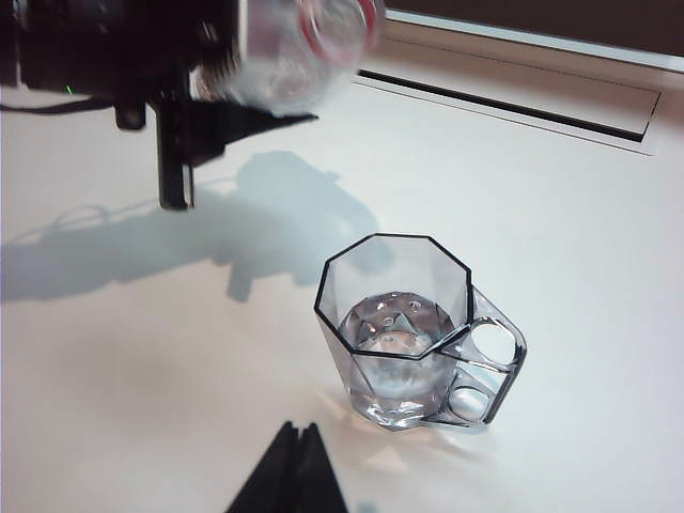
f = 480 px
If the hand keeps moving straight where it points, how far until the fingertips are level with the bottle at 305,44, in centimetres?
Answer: 14.6
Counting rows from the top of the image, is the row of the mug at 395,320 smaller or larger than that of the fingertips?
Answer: smaller
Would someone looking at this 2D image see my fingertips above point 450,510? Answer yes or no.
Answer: yes
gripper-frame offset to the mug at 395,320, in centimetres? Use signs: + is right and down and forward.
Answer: (+3.6, +11.9, +18.5)
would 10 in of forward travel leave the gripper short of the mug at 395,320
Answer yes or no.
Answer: no
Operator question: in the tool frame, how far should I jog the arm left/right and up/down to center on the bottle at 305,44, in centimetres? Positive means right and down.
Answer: (-1.1, -5.2)
